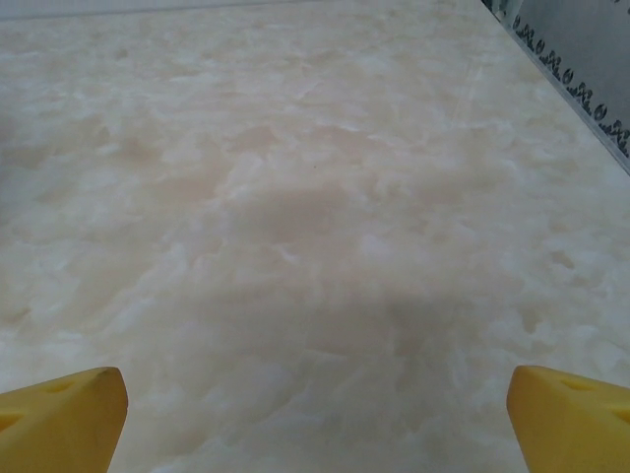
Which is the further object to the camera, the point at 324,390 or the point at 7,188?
the point at 7,188

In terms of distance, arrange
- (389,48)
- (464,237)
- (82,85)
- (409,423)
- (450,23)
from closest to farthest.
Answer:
1. (409,423)
2. (464,237)
3. (82,85)
4. (389,48)
5. (450,23)

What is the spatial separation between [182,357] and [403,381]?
0.11m

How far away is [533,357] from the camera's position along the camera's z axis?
18.8cm

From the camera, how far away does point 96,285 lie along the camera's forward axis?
0.21 metres

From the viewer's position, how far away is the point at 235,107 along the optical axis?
30.5cm

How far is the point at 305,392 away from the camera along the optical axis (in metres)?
0.18

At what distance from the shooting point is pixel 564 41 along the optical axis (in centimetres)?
39.0

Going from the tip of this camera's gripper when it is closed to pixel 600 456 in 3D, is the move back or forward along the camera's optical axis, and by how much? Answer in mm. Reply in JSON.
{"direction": "back", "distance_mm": 27}

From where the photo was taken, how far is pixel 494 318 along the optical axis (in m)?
0.20

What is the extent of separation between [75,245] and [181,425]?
12.8 centimetres

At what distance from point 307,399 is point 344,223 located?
105mm

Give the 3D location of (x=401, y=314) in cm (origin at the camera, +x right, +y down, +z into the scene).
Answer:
(4.5, 3.9, 20.2)

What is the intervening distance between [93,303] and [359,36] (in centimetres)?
32.6

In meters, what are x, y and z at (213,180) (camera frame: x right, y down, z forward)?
(-0.068, -0.040, 0.259)

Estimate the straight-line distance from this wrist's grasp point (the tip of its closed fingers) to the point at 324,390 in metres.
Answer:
0.09

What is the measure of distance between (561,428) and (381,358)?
11.6cm

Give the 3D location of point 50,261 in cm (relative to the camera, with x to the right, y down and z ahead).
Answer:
(-15.3, 1.2, 22.1)

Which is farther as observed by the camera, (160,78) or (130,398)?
(160,78)

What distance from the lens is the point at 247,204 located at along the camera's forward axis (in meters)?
0.25

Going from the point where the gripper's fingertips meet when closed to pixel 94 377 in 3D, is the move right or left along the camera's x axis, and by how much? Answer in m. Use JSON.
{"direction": "left", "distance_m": 0.048}

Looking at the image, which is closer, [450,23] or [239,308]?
[239,308]

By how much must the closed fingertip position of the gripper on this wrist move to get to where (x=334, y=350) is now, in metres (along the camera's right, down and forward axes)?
(0.009, 0.019, 0.098)

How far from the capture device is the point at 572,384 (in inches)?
3.12

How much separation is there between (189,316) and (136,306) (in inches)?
1.18

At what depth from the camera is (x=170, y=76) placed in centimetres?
33.2

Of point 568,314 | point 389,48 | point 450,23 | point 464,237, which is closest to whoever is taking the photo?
point 568,314
